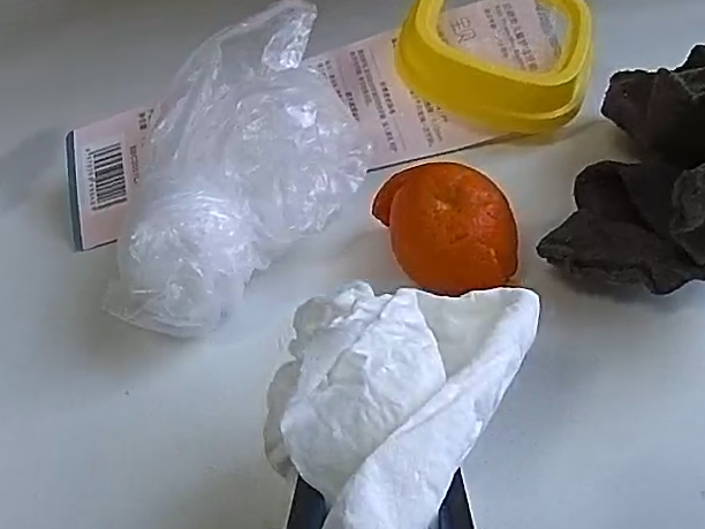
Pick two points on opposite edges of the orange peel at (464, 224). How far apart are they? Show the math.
Actual size ≈ 3.3 cm
Endpoints: (390, 240), (513, 214)
Size in the image = √((513 - 390)² + (240 - 214)²) = 126 px
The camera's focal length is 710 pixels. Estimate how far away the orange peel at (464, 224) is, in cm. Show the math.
Distance = focal length × actual size / size in the image = 710 × 3.3 / 126 = 18.6 cm
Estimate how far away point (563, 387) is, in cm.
16.6
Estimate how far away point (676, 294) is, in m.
0.183
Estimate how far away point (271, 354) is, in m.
0.187
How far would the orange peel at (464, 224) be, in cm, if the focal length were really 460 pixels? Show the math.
Distance = focal length × actual size / size in the image = 460 × 3.3 / 126 = 12.0 cm
